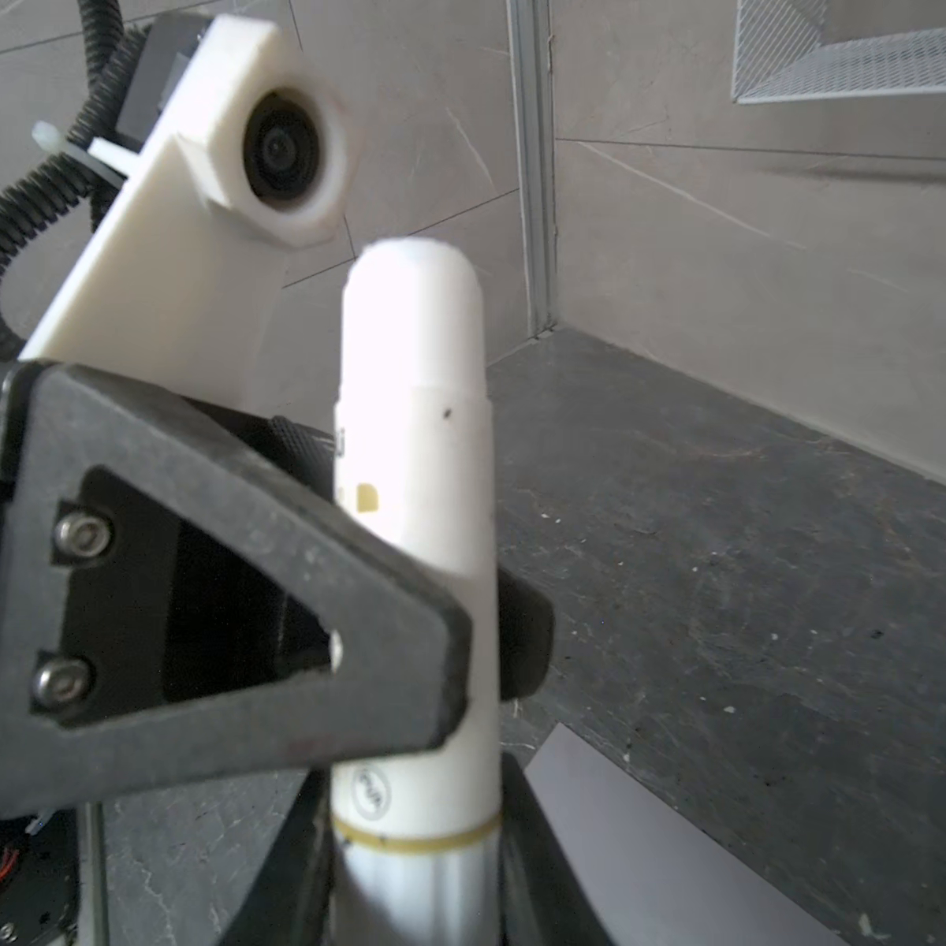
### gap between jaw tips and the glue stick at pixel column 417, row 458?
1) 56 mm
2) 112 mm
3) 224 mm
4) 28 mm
1

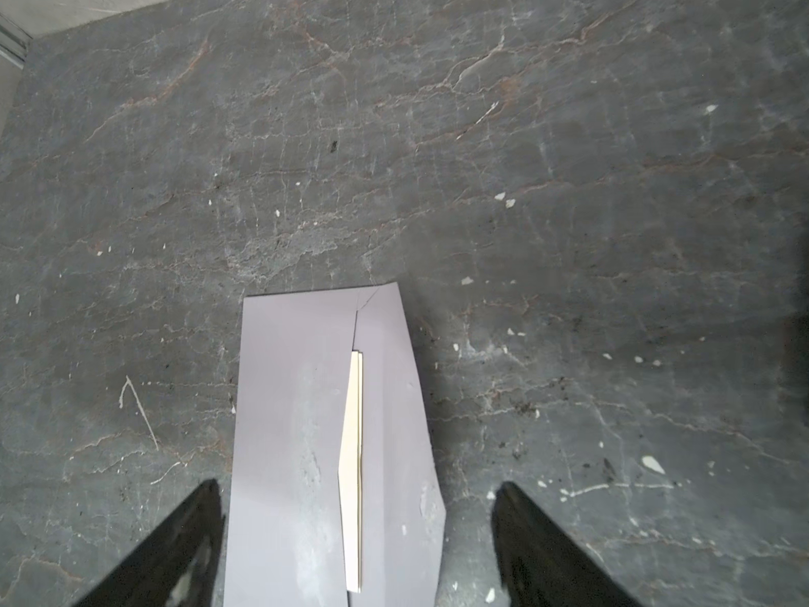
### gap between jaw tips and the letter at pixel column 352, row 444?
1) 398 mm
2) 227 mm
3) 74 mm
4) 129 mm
4

